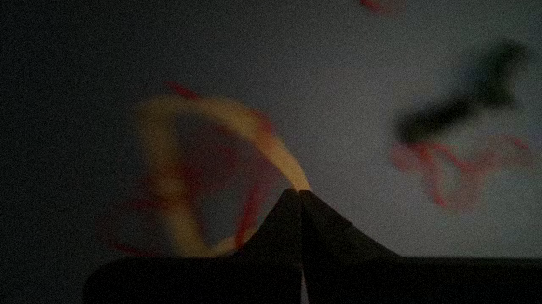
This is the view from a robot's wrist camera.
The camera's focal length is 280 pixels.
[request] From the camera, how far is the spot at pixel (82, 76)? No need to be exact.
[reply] 7 inches.
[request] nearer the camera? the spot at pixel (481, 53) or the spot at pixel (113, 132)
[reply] The spot at pixel (113, 132).
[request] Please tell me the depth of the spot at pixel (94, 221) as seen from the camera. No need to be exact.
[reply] 8 inches.
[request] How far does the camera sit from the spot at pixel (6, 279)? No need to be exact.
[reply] 7 inches.
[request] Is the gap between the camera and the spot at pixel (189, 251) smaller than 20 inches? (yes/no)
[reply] Yes.
